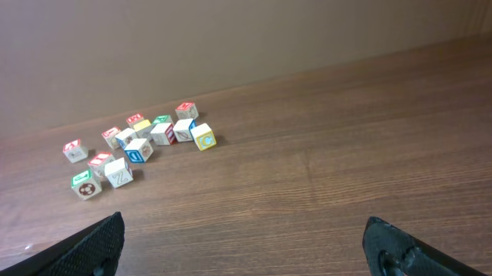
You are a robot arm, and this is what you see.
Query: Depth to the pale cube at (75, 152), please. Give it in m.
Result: 0.472 m
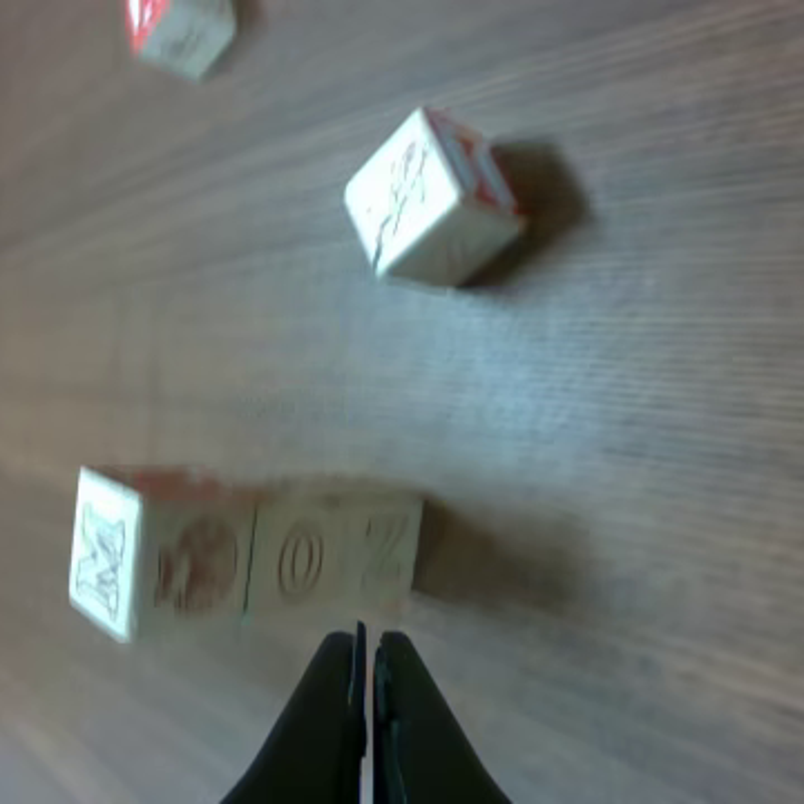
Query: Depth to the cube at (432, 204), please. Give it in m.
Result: 0.173 m
